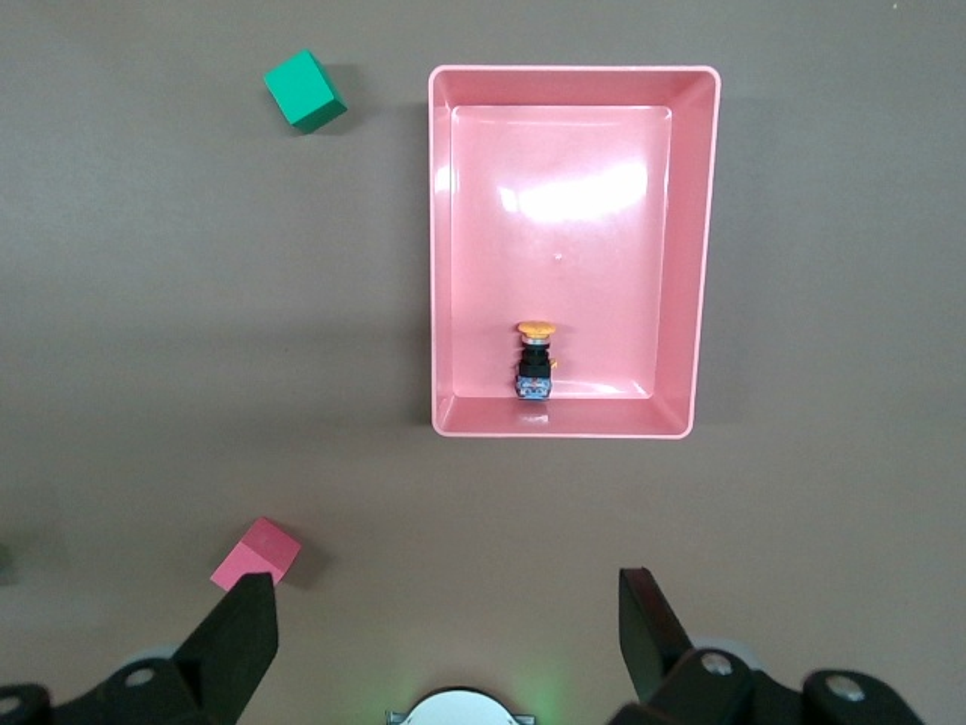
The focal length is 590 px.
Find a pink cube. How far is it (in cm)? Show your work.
Location: (266, 550)
Endpoints: (235, 546), (280, 580)
Apparent size = √((280 − 235)² + (580 − 546)²) = 56 px
Physical size ≈ 6.1 cm
Distance = focal length × physical size ÷ apparent size = 590 × 6.1 ÷ 56 = 64.3 cm
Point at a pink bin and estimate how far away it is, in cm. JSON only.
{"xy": [571, 172], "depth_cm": 58.3}
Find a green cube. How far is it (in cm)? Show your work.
Location: (310, 101)
Endpoints: (279, 108), (328, 78)
Apparent size = √((328 − 279)² + (108 − 78)²) = 57 px
Physical size ≈ 5.3 cm
Distance = focal length × physical size ÷ apparent size = 590 × 5.3 ÷ 57 = 54.9 cm
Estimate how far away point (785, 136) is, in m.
0.570
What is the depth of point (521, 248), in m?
0.602
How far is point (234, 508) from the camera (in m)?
0.678
